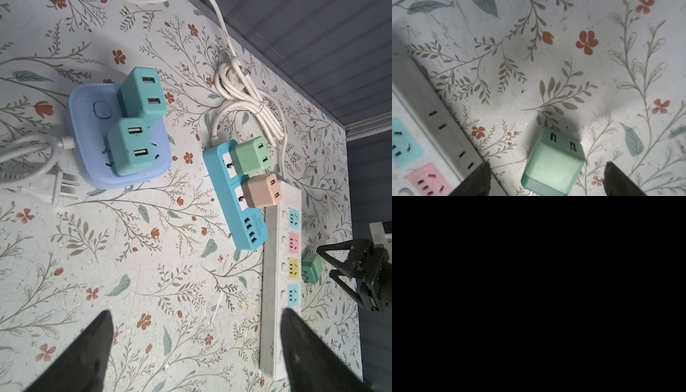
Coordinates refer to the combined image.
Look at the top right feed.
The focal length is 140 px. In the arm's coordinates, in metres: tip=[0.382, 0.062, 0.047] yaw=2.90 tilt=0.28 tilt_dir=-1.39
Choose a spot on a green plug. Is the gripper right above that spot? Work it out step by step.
Green plug: pixel (553, 162)
Going straight down, the gripper lands at: (548, 156)
Gap right in the picture ≈ 0.004 m
Gap up in the picture ≈ -0.006 m
Picture right, in the arm's axes = (cos(yaw), sin(yaw)) = (cos(2.90), sin(2.90)) = (-0.971, 0.239)
Picture up, in the arm's axes = (-sin(yaw), cos(yaw)) = (-0.239, -0.971)
Move = gap right * picture right + gap up * picture up = 0.004 * (-0.971, 0.239) + (-0.006) * (-0.239, -0.971) = (-0.002, 0.007) m
Goal = tip + move = (0.382, 0.062) + (-0.002, 0.007) = (0.380, 0.069) m
Distance to move = sqrt((-0.002)^2 + 0.007^2) = 0.007 m
Lined up (within 0.02 m)? 0.007 < 0.02, so yes
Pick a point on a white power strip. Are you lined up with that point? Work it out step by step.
White power strip: pixel (413, 99)
Going straight down, the gripper lands at: (548, 156)
Gap right in the picture ≈ -0.107 m
Gap up in the picture ≈ 0.041 m
Picture right, in the arm's axes = (cos(yaw), sin(yaw)) = (cos(2.90), sin(2.90)) = (-0.971, 0.239)
Picture up, in the arm's axes = (-sin(yaw), cos(yaw)) = (-0.239, -0.971)
Move = gap right * picture right + gap up * picture up = -0.107 * (-0.971, 0.239) + 0.041 * (-0.239, -0.971) = (0.094, -0.065) m
Goal = tip + move = (0.382, 0.062) + (0.094, -0.065) = (0.476, -0.003) m
Distance to move = sqrt(0.094^2 + (-0.065)^2) = 0.114 m
Lined up (within 0.02 m)? 0.114 >= 0.02, so no
